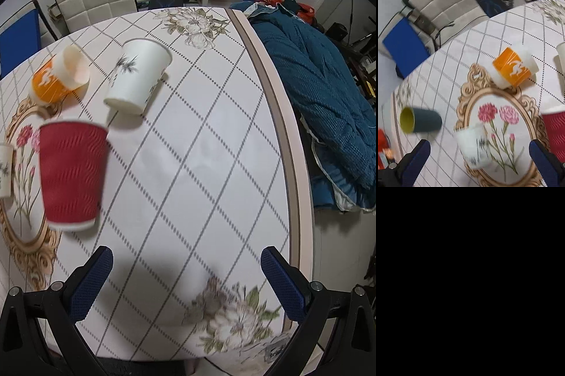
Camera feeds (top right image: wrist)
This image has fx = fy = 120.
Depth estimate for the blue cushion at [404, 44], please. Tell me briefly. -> Looking through the camera, the blue cushion at [404, 44] is about 70.2 cm away.
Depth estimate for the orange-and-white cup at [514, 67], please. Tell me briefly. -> Looking through the camera, the orange-and-white cup at [514, 67] is about 20.6 cm away.
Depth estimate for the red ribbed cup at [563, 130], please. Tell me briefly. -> Looking through the camera, the red ribbed cup at [563, 130] is about 15.7 cm away.
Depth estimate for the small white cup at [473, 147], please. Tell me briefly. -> Looking through the camera, the small white cup at [473, 147] is about 22.8 cm away.
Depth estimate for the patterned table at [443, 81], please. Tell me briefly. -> Looking through the camera, the patterned table at [443, 81] is about 35.3 cm away.
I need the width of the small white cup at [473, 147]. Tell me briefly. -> The physical width of the small white cup at [473, 147] comes out to 5.8 cm.
